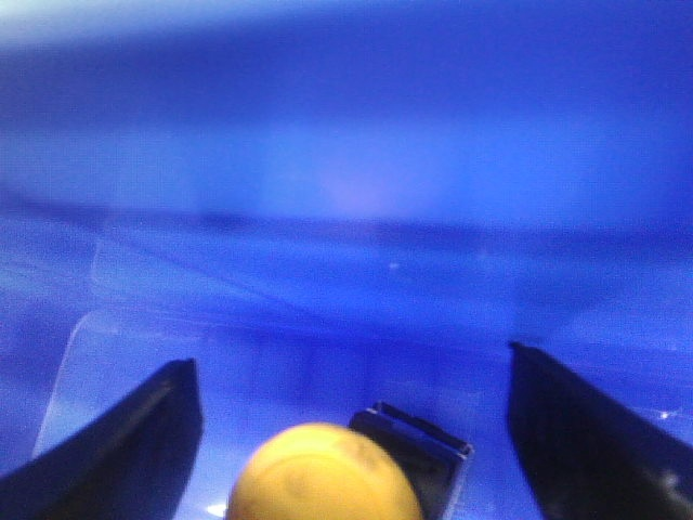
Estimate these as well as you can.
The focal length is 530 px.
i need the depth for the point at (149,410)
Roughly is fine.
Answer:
9 cm
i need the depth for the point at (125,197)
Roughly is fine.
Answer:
8 cm
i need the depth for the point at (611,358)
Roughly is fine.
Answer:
15 cm
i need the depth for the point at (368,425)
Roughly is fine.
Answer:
14 cm
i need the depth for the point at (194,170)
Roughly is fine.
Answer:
7 cm
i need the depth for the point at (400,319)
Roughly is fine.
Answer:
14 cm
